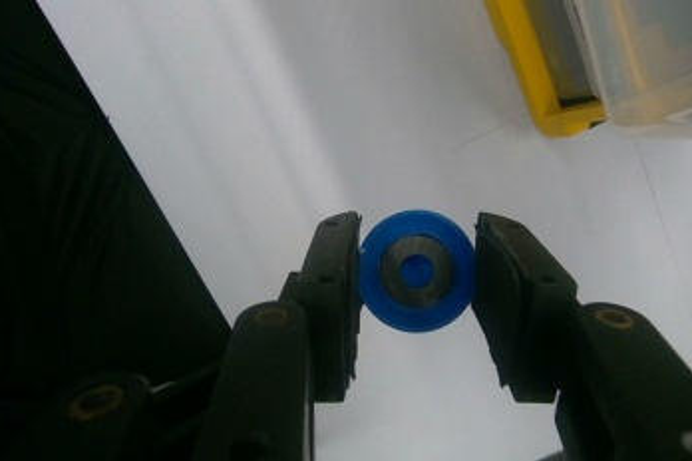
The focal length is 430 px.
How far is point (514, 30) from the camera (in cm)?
28.6
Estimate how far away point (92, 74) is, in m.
0.29
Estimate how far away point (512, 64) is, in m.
0.31
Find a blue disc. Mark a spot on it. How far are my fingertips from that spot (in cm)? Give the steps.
Where the fingertips would meet: at (416, 271), depth: about 11.2 cm
Blue disc: at (416, 253), depth: about 8.9 cm
Forward = object depth - fingertip depth = 8.9 - 11.2 = -2.3 cm
Right of the fingertips: about -0.2 cm
Down from the fingertips: about -0.5 cm
Straight-line distance = sqrt(forward^2 + right^2 + down^2) = sqrt((-2.3)^2 + (-0.2)^2 + (-0.5)^2) = 2.4 cm
